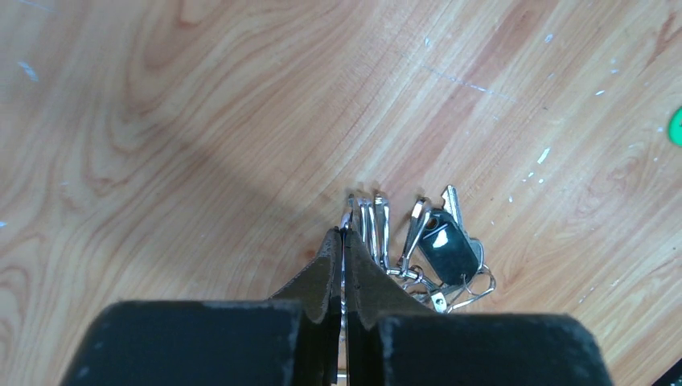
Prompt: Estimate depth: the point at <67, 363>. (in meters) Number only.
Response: 0.168

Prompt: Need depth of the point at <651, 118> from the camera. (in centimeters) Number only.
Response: 17.5

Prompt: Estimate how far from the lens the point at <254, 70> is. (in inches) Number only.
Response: 5.4

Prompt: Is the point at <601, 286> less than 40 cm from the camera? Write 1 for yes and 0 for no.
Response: 1

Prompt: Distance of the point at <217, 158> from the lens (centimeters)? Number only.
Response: 14.6

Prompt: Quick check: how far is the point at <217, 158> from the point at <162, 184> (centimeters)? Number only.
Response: 2.6

